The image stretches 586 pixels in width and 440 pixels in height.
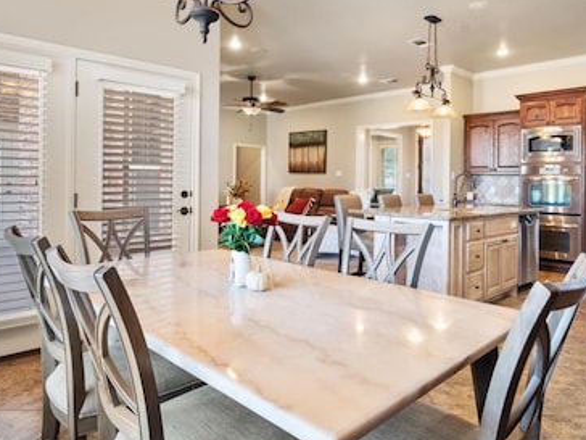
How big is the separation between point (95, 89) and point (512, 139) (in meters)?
5.65

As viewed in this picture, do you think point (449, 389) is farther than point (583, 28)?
No

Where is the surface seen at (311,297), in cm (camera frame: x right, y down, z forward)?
(7, 27, 159)

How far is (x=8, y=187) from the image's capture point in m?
2.78

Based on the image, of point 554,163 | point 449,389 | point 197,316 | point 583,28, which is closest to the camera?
point 197,316

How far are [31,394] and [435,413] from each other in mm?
2249

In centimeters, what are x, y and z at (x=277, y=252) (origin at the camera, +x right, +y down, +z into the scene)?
(-19, 41, 599)

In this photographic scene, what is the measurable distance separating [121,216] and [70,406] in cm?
134

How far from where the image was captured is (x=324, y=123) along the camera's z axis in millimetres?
9250

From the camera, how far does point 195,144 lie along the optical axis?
3.56 metres

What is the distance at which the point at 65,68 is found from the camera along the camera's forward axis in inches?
114

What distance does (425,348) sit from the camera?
3.63ft

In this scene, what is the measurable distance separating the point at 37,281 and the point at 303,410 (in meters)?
1.23

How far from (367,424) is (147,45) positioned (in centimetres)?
322

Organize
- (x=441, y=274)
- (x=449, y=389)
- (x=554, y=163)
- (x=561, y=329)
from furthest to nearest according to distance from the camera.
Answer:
(x=554, y=163), (x=441, y=274), (x=449, y=389), (x=561, y=329)

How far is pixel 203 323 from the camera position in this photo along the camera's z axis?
1314 millimetres

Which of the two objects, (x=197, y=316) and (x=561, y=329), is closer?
(x=561, y=329)

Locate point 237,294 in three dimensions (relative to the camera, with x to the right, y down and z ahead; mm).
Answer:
(-200, 265, 1641)

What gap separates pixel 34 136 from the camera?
2.83 meters

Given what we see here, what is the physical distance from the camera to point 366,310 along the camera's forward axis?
1436mm

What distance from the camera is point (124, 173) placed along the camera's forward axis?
10.6 ft

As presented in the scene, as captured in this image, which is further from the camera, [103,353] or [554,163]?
[554,163]

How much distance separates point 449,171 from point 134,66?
5.04 meters
